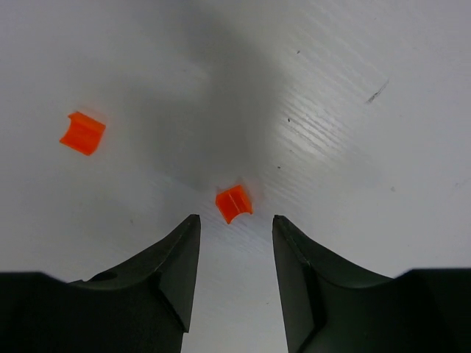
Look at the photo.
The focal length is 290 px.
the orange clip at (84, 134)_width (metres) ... 0.016
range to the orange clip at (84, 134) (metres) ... 0.148
